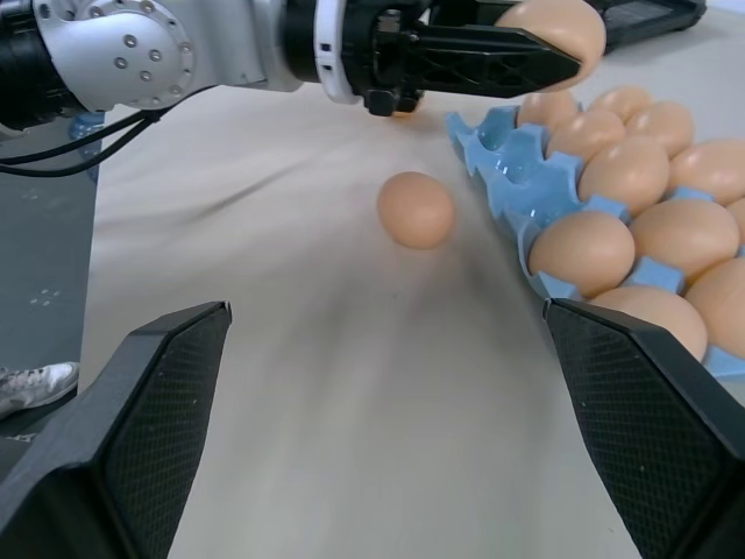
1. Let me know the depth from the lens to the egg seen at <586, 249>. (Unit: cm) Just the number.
19.5
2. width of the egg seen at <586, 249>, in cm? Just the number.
3.9
